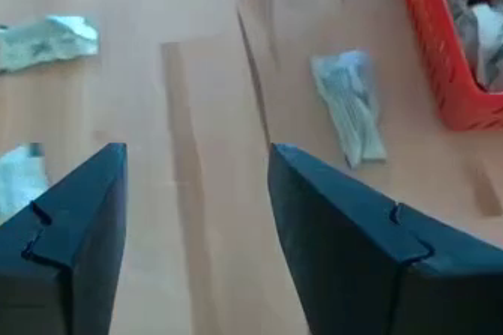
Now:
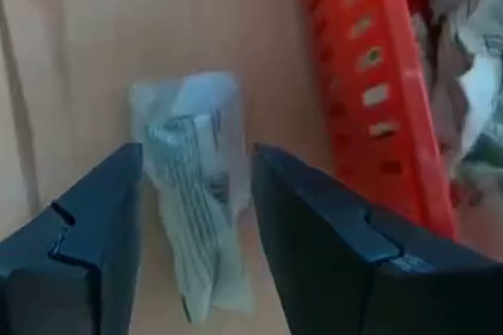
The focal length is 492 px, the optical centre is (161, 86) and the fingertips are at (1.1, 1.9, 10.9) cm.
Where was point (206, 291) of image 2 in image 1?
[358, 150]
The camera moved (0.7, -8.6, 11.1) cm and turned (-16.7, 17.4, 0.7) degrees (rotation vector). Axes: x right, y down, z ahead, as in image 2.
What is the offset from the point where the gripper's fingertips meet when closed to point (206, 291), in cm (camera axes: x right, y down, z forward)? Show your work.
Match in image 1: (358, 150)
Lens distortion: small
Corrected for the turn = (358, 150) rotated by (16.7, -17.4, -0.7) degrees = (199, 4)
Shift in y = 4 - 291 = -287 px
Pixels from centre = 4 - 86 = -82 px
Depth = (focal length × move down - pixels from centre × move ahead) / shift = (492 × (-8.6) - (-82) × 11.1) / (-287) = (-4231.2 - (-910.2)) / (-287) = -3321 / (-287) = 11.6 cm
Right of the camera = (x - centre x) × depth / focal length = (206 - 161) × 11.6 / 492 = 1.1 cm
Down from the camera = (y - centre y) × depth / focal length = (291 - 86) × 11.6 / 492 = 4.8 cm
From the fingertips = (right, down, depth) - fingertips = (1.1, 4.8, 11.6) - (1.1, 1.9, 10.9) = (0.0, 2.9, 0.7) cm
Would closing now pinch that exact spot? no
